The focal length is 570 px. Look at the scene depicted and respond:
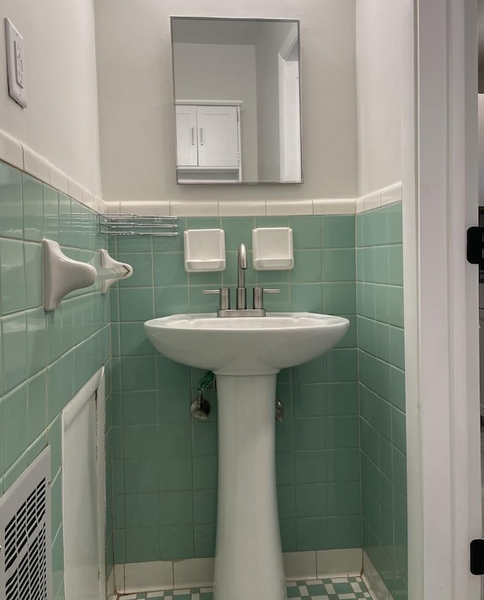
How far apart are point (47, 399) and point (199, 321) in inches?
31.2

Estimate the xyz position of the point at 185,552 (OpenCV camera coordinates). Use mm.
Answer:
(-201, 893, 2011)

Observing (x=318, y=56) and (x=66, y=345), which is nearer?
(x=66, y=345)

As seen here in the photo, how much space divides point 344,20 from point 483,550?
174 centimetres

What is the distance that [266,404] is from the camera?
1718 mm

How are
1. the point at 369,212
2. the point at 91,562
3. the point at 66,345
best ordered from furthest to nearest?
1. the point at 369,212
2. the point at 91,562
3. the point at 66,345

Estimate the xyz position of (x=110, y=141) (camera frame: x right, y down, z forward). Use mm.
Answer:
(-451, -540, 1974)

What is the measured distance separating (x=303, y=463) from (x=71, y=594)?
3.15 ft

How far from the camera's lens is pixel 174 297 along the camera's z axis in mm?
1991

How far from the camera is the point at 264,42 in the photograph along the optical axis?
2000 mm

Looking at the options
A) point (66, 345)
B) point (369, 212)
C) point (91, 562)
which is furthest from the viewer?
point (369, 212)

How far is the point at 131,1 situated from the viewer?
1.96 metres

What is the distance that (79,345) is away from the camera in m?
1.46

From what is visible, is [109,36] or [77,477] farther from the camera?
[109,36]

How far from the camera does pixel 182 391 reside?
6.58 feet

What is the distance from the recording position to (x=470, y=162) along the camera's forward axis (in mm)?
1451

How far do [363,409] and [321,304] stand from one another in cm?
40

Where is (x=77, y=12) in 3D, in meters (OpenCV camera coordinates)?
(-0.47, -0.82, 1.65)

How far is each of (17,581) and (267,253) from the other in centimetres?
133

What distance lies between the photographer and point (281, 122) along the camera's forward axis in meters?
2.02

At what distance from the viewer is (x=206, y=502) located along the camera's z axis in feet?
6.63

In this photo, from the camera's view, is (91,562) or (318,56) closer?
(91,562)

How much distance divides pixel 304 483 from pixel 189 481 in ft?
1.36
